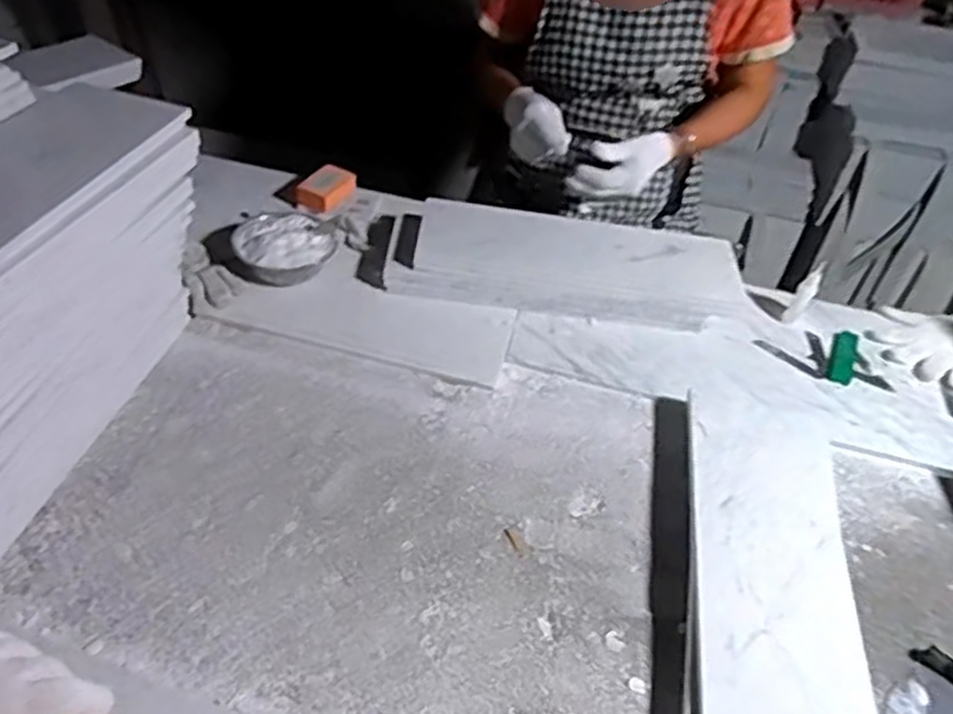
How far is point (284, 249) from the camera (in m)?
1.024
